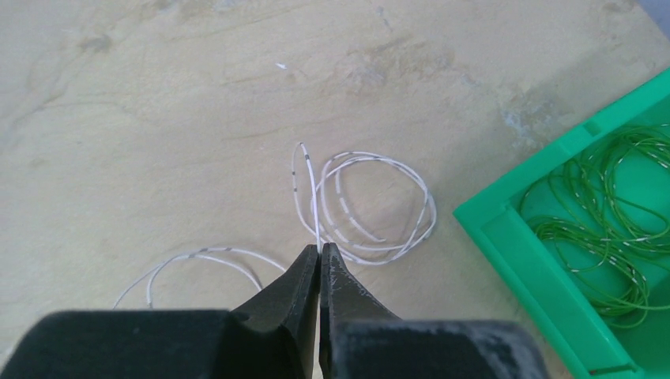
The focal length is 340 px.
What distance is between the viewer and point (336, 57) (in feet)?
0.821

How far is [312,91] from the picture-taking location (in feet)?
0.795

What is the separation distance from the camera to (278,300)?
83 mm

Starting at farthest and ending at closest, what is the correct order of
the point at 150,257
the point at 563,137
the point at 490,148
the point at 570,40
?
the point at 570,40, the point at 490,148, the point at 150,257, the point at 563,137

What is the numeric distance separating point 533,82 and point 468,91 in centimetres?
5.1

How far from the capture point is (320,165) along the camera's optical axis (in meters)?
0.228

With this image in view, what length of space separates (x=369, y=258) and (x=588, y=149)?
168mm

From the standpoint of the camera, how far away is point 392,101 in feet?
0.795

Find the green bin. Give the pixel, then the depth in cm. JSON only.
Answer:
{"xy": [505, 237], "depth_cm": 17.9}

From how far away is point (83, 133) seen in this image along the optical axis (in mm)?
229

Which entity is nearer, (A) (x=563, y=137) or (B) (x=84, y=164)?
(A) (x=563, y=137)

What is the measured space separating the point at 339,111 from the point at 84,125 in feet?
0.574

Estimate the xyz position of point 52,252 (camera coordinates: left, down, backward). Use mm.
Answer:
(178, 37, -208)

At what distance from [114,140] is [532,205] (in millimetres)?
284

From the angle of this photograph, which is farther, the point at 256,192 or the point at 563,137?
the point at 256,192

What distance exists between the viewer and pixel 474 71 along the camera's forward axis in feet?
0.823

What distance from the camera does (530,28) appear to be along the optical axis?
26.3 cm

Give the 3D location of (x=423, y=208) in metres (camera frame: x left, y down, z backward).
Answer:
(-0.054, 0.010, -0.223)

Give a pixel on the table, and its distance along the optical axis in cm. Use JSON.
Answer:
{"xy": [159, 95], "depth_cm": 23.8}

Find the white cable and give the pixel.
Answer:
(371, 205)
